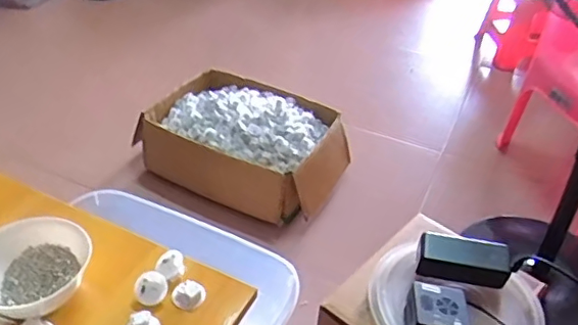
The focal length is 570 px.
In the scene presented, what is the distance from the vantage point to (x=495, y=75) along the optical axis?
5.838ft

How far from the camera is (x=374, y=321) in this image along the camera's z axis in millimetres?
789

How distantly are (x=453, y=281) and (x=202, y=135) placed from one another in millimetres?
695

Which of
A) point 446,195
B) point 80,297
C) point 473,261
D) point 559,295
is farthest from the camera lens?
point 446,195

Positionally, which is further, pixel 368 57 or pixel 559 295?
pixel 368 57

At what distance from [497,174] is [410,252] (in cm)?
70.9

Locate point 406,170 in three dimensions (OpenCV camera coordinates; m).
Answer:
(0.325, 0.021, 1.566)

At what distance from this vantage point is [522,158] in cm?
147.8

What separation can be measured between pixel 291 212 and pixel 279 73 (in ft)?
3.799

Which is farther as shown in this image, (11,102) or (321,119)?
(11,102)

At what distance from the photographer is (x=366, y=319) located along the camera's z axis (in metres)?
0.793

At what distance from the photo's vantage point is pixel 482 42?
180.3 centimetres

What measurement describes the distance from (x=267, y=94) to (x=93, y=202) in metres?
0.535

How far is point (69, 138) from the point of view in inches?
74.28

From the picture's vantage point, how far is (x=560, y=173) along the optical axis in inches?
56.59

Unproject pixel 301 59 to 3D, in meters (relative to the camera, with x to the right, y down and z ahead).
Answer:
(0.052, -0.418, 2.311)

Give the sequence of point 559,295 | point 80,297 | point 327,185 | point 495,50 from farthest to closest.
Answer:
point 495,50 → point 327,185 → point 559,295 → point 80,297

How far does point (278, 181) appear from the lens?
1.235 metres

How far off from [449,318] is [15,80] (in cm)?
165.1

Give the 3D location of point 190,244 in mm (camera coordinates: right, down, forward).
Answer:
(-179, 149, 1031)

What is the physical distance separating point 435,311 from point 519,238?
639mm

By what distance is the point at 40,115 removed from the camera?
185.5 cm

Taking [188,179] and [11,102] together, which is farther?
[11,102]
